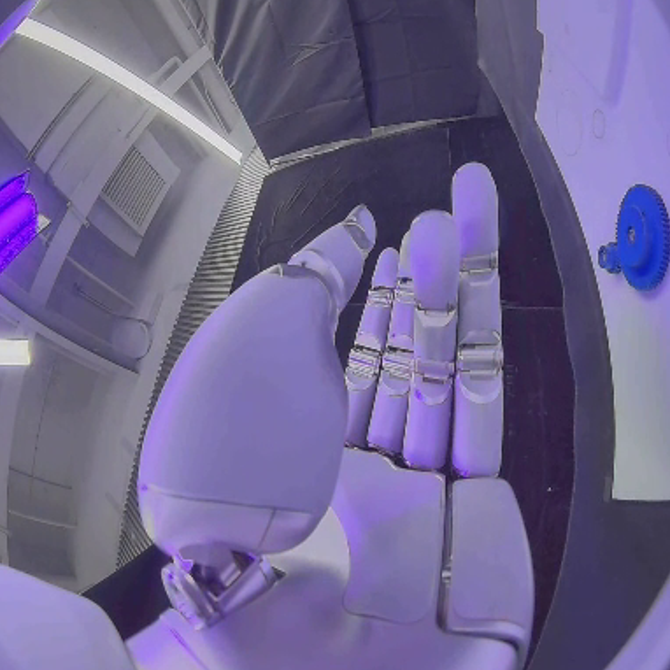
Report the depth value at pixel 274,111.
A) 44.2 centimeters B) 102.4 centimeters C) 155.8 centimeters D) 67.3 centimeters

B) 102.4 centimeters

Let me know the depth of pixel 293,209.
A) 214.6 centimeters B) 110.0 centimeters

B) 110.0 centimeters

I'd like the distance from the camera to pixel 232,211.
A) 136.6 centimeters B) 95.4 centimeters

A) 136.6 centimeters

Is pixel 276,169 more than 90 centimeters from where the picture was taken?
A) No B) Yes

B) Yes

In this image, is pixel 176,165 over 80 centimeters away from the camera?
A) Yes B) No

A) Yes

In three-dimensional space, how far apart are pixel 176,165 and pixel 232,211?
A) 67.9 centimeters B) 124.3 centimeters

A) 67.9 centimeters

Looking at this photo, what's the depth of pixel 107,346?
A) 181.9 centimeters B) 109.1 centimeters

B) 109.1 centimeters

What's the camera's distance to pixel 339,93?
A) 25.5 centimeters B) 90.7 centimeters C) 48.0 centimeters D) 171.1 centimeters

B) 90.7 centimeters

